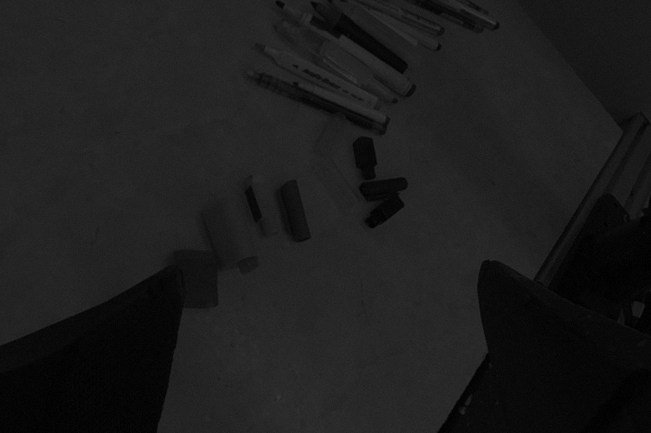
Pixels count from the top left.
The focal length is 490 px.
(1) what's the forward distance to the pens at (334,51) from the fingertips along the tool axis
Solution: 10.9 inches
